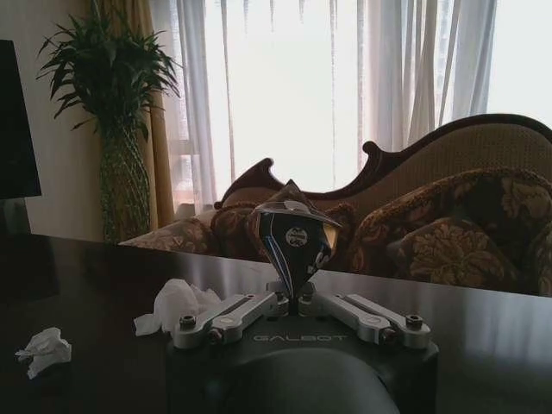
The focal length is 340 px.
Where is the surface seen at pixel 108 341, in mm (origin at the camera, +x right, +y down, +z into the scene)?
(-176, 143, 360)

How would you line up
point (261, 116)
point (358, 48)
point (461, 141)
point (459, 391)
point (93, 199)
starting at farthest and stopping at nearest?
point (93, 199) → point (261, 116) → point (358, 48) → point (461, 141) → point (459, 391)

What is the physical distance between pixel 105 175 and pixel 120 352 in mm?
1946

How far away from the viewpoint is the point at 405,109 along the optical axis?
2079 mm

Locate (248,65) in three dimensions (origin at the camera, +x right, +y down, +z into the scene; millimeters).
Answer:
(-165, -1017, 2388)

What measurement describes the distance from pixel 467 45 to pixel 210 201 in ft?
6.62

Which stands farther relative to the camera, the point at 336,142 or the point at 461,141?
the point at 336,142

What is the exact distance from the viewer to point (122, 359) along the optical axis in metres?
0.33

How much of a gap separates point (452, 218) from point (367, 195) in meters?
0.45

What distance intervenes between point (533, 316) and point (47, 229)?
9.369ft

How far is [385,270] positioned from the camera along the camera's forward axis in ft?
4.47

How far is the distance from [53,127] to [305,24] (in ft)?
6.39

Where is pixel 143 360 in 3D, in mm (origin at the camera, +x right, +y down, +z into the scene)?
(-125, 147, 327)

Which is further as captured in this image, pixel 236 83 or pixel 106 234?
pixel 236 83

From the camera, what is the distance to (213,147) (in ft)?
8.63

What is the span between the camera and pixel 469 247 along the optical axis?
1.16 metres

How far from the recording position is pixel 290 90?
2.32 meters

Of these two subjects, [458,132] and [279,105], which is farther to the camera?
[279,105]

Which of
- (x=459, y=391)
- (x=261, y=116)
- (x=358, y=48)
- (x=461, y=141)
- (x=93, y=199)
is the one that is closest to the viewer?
(x=459, y=391)

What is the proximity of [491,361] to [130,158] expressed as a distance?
2104 millimetres

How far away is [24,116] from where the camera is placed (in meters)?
2.04

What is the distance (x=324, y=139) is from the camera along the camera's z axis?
229.6cm

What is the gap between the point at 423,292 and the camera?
1.462ft
